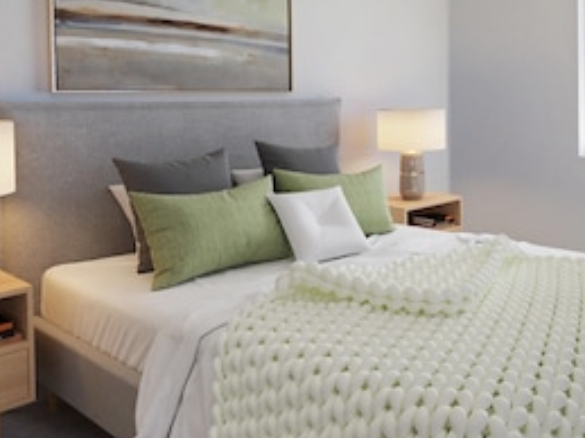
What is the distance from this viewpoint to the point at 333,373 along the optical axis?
5.11ft

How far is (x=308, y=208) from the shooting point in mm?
2672

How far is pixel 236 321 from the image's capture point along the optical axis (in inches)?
76.1

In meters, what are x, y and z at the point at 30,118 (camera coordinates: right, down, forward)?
(-0.97, -0.41, 2.74)

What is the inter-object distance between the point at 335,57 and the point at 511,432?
9.36ft

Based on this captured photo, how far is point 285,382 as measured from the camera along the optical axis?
5.38 feet

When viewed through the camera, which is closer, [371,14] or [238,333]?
[238,333]

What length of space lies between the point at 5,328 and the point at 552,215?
3007 mm

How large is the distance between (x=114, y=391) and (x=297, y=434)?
91 centimetres

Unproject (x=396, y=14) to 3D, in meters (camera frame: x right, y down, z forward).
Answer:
(0.67, -1.32, 4.05)

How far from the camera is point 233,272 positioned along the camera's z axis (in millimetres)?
2574

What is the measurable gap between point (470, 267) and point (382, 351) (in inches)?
24.8

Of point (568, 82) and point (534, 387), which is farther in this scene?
point (568, 82)

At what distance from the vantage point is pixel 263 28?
3.41 m

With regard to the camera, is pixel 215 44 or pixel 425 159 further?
pixel 425 159

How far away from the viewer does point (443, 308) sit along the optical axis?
1793mm

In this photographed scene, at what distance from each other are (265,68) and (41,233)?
130 cm

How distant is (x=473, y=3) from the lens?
13.8 feet

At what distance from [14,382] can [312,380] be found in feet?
4.25

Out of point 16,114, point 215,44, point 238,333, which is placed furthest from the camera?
point 215,44

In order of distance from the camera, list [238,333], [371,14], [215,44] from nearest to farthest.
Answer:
1. [238,333]
2. [215,44]
3. [371,14]

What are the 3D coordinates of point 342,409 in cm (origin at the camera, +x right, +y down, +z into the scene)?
(12, 40, 149)

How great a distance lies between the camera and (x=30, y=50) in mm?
2827
